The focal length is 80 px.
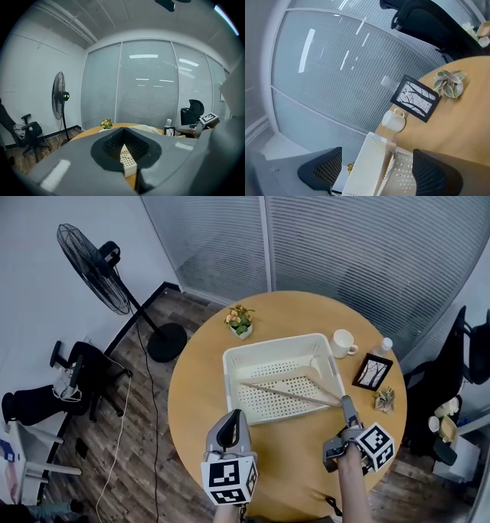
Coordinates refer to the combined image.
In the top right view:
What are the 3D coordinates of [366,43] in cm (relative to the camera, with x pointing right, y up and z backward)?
(-1.2, 46.8, -65.2)

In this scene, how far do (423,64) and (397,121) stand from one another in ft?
2.14

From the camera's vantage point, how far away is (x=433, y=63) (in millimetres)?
627

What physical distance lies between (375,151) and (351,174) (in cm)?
15.2

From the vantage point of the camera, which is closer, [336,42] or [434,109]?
[434,109]

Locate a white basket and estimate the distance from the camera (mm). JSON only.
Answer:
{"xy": [386, 174], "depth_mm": 100}

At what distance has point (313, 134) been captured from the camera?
1.08m

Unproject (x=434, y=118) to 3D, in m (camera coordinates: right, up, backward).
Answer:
(0.216, -0.060, -0.211)

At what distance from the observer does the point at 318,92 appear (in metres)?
0.84

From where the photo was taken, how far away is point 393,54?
0.66 metres

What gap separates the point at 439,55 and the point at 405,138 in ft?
2.74

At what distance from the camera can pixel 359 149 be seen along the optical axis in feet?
3.53

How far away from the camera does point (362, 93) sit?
31.62 inches

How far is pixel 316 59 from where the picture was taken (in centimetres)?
72.8

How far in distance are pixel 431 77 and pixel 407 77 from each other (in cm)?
17.1

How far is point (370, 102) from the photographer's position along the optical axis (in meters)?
0.82

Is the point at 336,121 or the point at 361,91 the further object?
the point at 336,121

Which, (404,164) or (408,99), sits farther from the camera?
(408,99)
